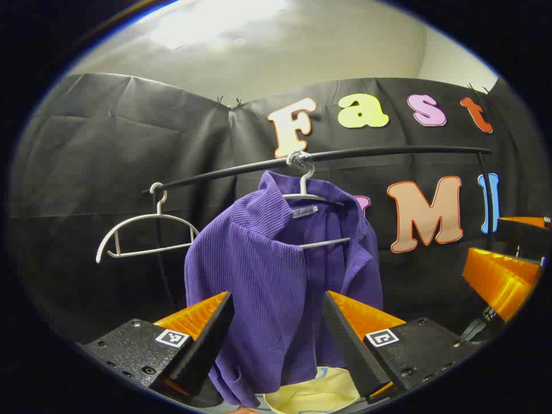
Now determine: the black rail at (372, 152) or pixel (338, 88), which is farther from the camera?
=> pixel (338, 88)
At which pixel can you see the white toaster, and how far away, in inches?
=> not in view
